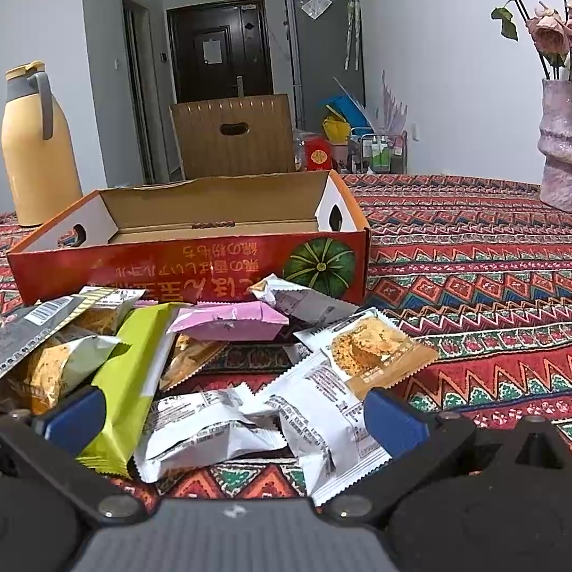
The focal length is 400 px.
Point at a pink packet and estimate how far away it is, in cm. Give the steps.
Pixel: (254, 322)
Edges: (173, 321), (288, 321)
Apparent span = 288 - 173 = 115 px
True span ~ 7.3 cm
Distance from the camera = focal length * true span / apparent span = 400 * 7.3 / 115 = 25.4 cm
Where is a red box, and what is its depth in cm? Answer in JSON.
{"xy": [198, 240], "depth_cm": 29.9}
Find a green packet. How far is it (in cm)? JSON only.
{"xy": [133, 370], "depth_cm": 21.8}
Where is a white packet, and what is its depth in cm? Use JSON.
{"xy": [195, 430], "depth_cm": 19.8}
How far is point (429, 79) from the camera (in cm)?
139.1
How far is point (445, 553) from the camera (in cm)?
4.0
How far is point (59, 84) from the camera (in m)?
2.381
